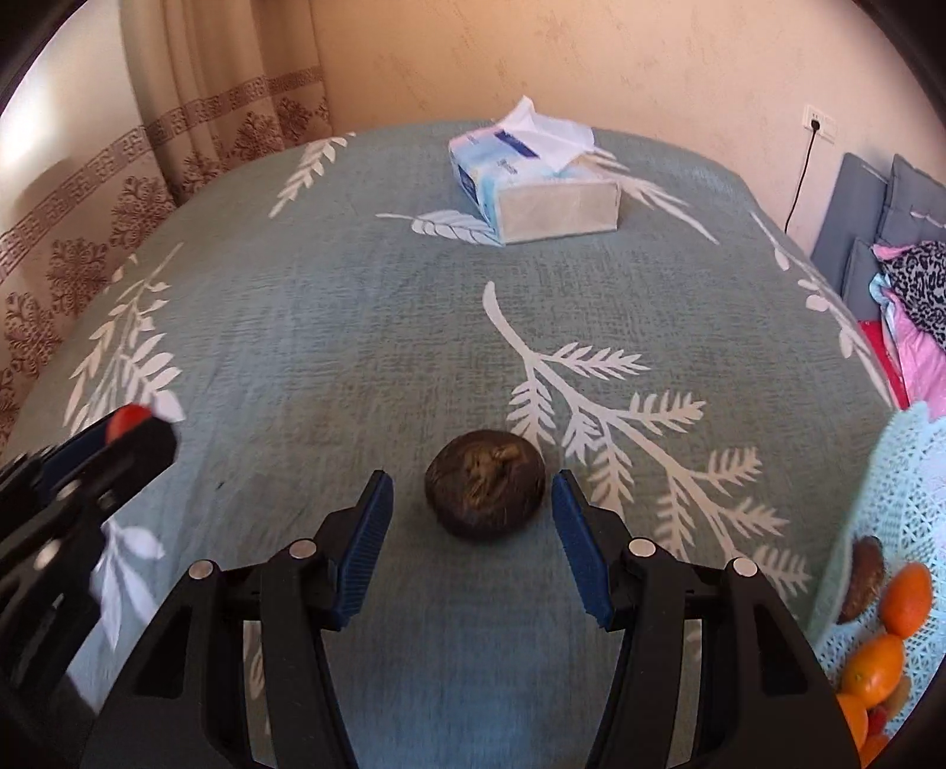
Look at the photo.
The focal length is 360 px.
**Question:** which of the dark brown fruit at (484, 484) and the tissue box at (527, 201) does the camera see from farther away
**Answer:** The tissue box is the farther one.

